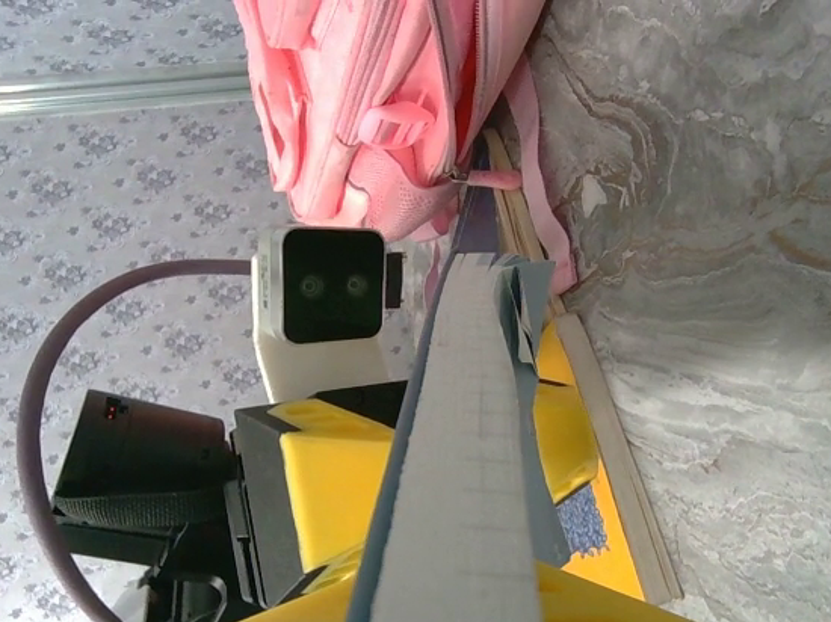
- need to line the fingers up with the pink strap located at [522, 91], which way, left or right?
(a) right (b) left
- (a)
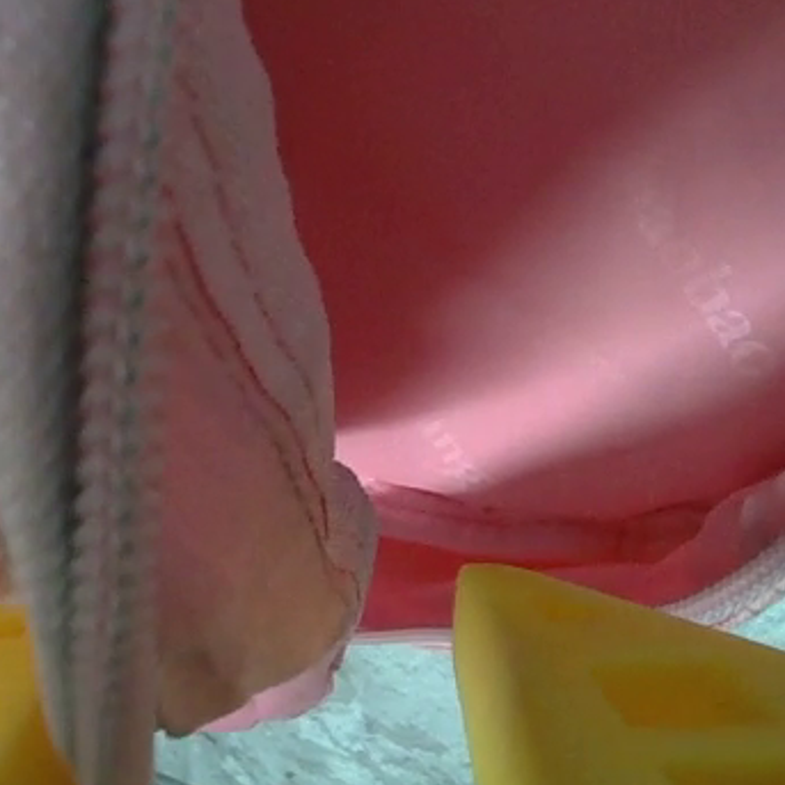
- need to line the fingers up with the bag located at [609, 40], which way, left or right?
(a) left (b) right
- (b)
